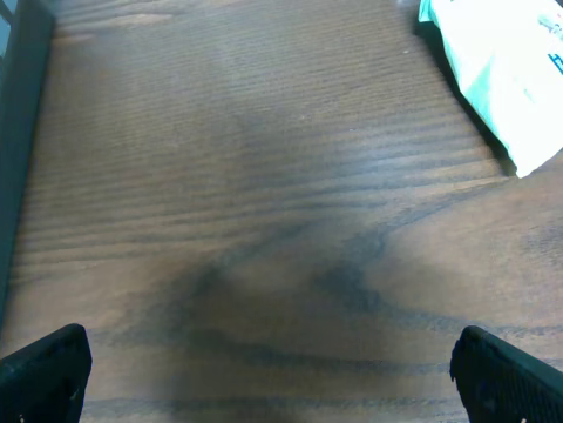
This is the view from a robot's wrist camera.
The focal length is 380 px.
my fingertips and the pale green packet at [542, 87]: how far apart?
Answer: ~7.4 in
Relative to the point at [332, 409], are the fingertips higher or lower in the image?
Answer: higher
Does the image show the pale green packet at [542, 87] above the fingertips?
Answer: yes
